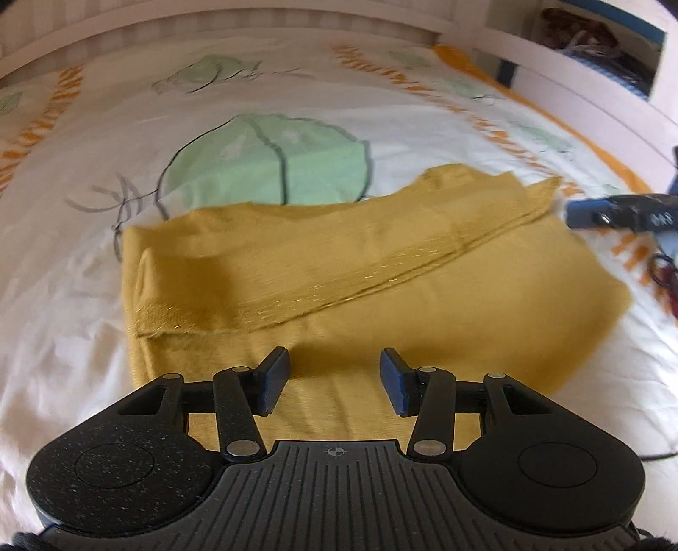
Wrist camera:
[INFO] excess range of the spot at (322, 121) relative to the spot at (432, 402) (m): 0.302
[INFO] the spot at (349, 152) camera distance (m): 0.324
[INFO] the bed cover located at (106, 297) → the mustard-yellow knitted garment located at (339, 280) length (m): 0.157
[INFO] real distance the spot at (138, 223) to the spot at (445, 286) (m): 0.243
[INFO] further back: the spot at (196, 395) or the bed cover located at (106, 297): bed cover located at (106, 297)
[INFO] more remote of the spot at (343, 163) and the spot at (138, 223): spot at (343, 163)
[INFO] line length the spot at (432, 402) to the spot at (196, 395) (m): 0.071
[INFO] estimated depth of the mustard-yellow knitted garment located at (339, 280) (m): 0.197
